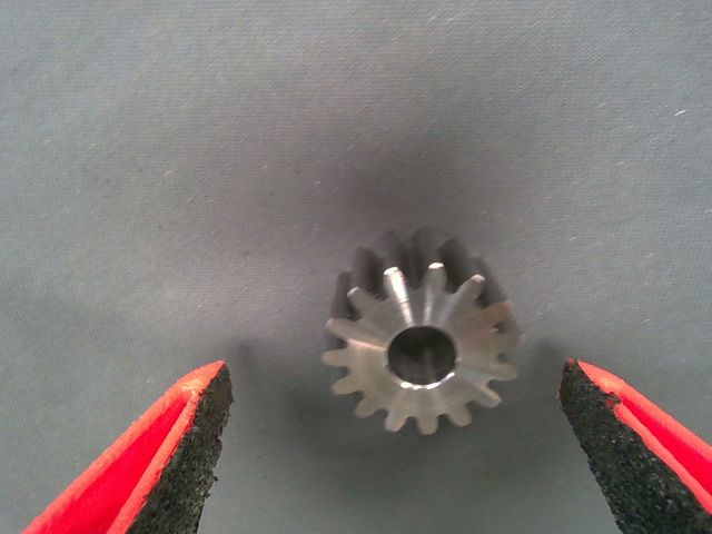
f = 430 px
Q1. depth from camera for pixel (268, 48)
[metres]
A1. Pixel (268, 48) has a depth from the camera of 0.091 metres.

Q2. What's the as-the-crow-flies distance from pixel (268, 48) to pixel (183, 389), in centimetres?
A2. Pixel (183, 389) lies at a distance from pixel (268, 48) of about 7.3 centimetres.

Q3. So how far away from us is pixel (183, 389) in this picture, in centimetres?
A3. The camera sees pixel (183, 389) at a depth of 8.1 centimetres.

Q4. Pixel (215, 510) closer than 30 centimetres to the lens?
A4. Yes

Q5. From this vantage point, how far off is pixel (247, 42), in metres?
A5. The distance from the camera to pixel (247, 42) is 0.091 metres.

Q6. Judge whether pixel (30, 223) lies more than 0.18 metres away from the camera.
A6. No

